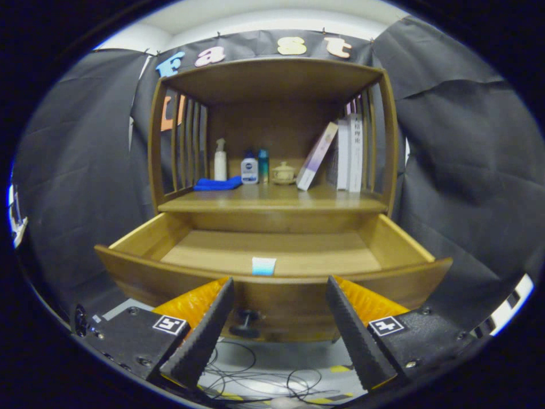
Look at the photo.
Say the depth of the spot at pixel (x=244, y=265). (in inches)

13.6

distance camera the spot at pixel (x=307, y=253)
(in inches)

15.1

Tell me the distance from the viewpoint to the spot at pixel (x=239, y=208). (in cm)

36.6

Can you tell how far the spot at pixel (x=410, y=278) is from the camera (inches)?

5.6

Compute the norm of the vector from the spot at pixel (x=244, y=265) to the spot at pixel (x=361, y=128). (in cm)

50.8

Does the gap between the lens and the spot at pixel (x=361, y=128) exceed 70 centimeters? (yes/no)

no

